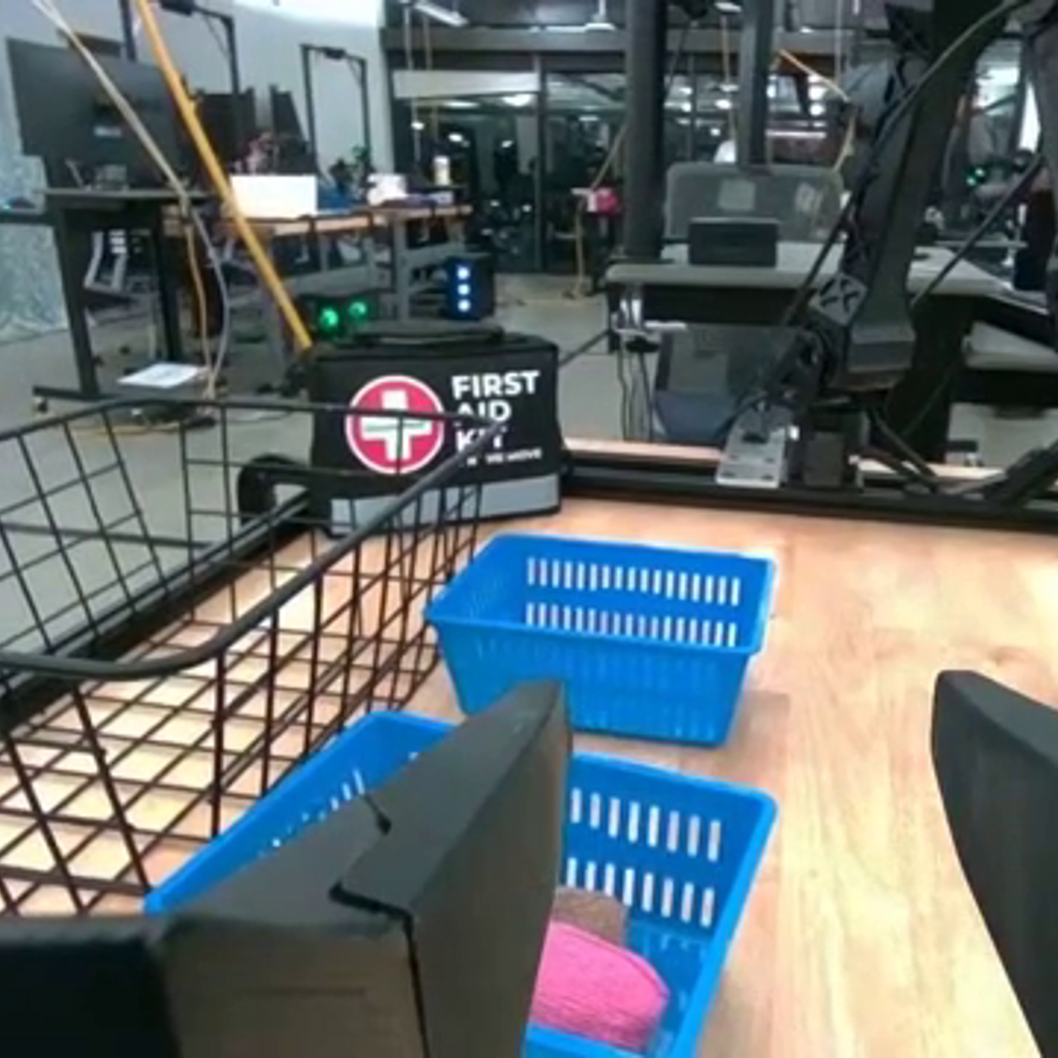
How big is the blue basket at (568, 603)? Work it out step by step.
Physical size ≈ 14.3 cm
Edge pixels: (429, 615), (753, 653)
Size in pixels = sqrt((753 - 429)^2 + (653 - 615)^2) = 326 px
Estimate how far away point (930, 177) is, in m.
0.616
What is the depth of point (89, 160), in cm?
323.8
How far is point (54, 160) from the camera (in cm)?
318.6
